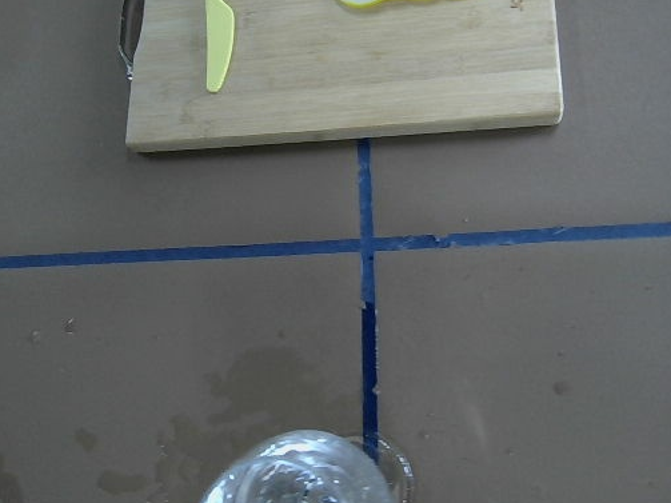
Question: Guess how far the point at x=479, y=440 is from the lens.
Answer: That's 0.401 m.

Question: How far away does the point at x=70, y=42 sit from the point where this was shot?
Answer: Maybe 0.545 m.

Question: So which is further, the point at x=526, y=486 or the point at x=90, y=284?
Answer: The point at x=90, y=284, I'd say.

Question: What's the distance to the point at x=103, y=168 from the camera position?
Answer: Approximately 0.507 m.

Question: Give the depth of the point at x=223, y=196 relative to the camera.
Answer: It's 0.480 m away.

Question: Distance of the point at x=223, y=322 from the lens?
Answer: The depth is 0.455 m.

